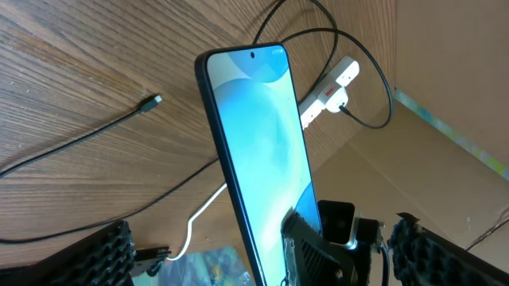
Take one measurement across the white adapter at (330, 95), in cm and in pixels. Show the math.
Physical size: about 6.2 cm
Endpoints: (318, 84), (341, 105)
Apparent size = sqrt((341 - 318)^2 + (105 - 84)^2) = 31 px
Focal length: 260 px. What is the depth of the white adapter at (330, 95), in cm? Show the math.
Depth = focal length * physical size / apparent size = 260 * 6.2 / 31 = 52.0 cm
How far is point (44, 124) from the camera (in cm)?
26.8
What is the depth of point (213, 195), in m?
0.600
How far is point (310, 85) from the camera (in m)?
0.512
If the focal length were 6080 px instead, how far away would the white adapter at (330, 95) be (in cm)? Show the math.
Depth = focal length * physical size / apparent size = 6080 * 6.2 / 31 = 1216.0 cm
